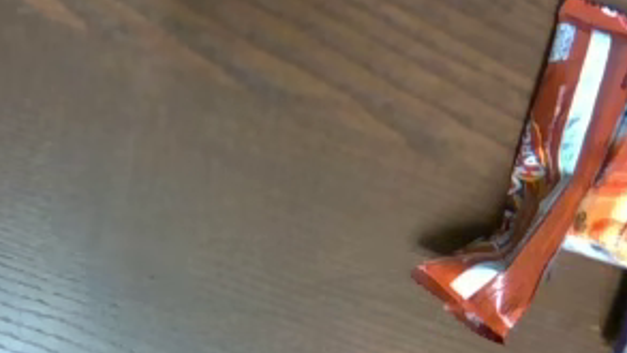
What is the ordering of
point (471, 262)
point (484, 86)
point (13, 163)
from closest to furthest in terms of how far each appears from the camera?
point (13, 163) → point (471, 262) → point (484, 86)

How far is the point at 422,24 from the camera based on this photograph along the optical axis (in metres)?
0.36

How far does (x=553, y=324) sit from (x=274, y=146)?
17.2cm

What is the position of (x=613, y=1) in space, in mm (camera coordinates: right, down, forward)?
(146, -86, 379)

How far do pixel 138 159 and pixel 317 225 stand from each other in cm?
9.4

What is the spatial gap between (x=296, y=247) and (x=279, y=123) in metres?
0.06

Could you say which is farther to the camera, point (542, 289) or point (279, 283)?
point (542, 289)

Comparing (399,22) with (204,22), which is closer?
(204,22)

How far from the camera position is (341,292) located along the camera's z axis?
1.155 ft

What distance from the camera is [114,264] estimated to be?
32.5 cm

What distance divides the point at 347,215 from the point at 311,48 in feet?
0.27

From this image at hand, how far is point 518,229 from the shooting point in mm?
350

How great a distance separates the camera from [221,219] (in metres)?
0.34

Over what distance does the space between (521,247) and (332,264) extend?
8.6 cm

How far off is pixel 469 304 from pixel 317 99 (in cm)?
11.9

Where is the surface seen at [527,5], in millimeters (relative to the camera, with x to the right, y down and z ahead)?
(102, -84, 368)

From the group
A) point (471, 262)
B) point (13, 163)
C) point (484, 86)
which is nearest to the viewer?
point (13, 163)

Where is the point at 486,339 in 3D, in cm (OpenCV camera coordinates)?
(7.9, 7.7, 33.9)

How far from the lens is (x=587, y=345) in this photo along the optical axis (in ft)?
1.26

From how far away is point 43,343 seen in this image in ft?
1.04

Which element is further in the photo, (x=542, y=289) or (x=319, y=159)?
(x=542, y=289)

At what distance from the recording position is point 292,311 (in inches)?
13.65

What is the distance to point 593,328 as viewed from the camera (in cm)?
38.5
